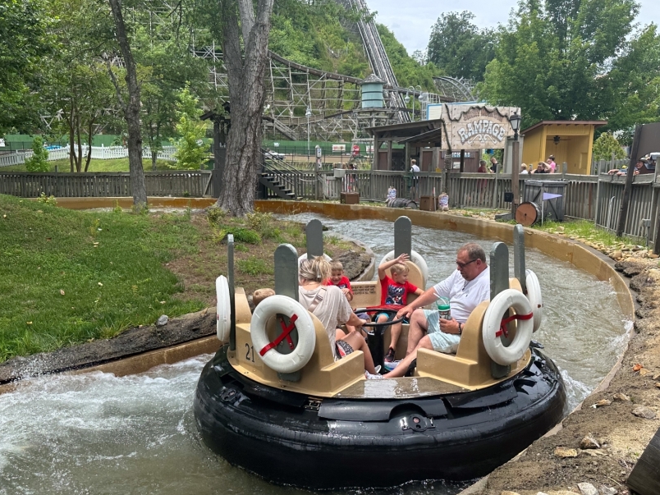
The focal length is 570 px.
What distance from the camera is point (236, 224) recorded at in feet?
36.9

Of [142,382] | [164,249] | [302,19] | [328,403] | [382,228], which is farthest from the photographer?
[302,19]

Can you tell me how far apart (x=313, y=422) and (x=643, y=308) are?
4.56 meters

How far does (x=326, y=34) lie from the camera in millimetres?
68359

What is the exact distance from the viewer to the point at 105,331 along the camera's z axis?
5582 millimetres

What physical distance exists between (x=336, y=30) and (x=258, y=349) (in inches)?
2845

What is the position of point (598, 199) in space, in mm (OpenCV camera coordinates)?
(5521, -992, 11521)

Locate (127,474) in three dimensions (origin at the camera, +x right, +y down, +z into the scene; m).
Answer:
(-1.34, 1.51, 3.74)

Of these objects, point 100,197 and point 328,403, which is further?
point 100,197

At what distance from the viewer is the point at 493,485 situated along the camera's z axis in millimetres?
2805

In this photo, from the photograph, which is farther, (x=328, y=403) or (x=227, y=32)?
(x=227, y=32)

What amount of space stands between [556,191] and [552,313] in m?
6.70

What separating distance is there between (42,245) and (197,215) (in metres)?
4.52

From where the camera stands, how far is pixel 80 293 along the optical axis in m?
6.44

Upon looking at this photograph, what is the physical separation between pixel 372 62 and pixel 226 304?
59.1m

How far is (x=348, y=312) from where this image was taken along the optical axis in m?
3.87

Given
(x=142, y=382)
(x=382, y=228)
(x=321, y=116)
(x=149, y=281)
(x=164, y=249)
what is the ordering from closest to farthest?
(x=142, y=382) → (x=149, y=281) → (x=164, y=249) → (x=382, y=228) → (x=321, y=116)

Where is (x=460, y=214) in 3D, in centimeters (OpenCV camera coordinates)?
(353, -88, 1516)

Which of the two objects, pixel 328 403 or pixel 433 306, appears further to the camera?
pixel 433 306

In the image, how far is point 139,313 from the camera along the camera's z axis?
237 inches

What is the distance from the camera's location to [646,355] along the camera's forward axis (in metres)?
4.48

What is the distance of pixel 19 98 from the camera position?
56.7 feet

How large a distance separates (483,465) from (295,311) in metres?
1.45
